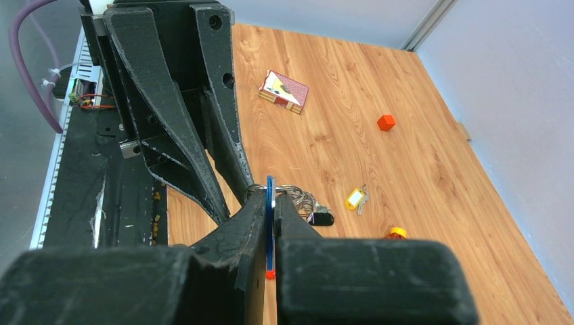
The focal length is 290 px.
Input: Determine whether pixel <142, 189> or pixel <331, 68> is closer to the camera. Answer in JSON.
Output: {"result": "pixel <142, 189>"}
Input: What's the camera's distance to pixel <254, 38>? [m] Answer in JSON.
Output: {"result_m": 0.656}
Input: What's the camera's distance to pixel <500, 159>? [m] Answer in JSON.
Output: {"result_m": 0.664}
